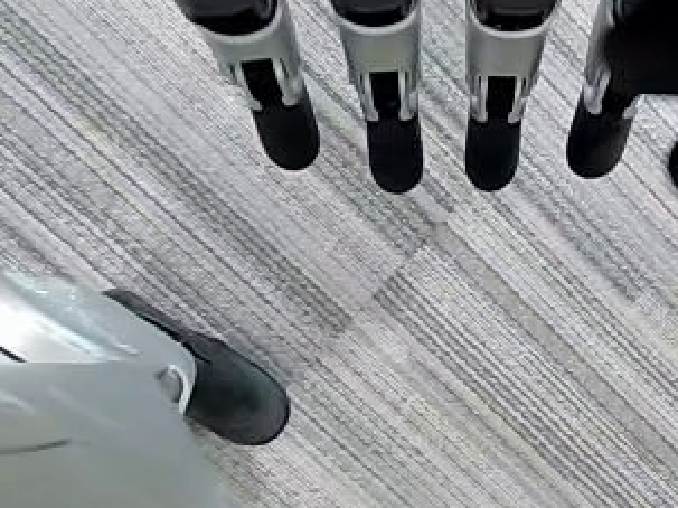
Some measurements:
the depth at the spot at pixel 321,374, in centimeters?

Approx. 57.1 cm.

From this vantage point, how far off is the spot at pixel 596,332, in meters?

Approx. 0.566 m.

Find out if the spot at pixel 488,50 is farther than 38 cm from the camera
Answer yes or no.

No.

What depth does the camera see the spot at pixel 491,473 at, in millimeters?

Approx. 570 mm.

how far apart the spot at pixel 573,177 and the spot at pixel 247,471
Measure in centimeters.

Approx. 35.9 cm.

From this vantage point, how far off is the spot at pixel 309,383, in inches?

Approx. 22.5 in.

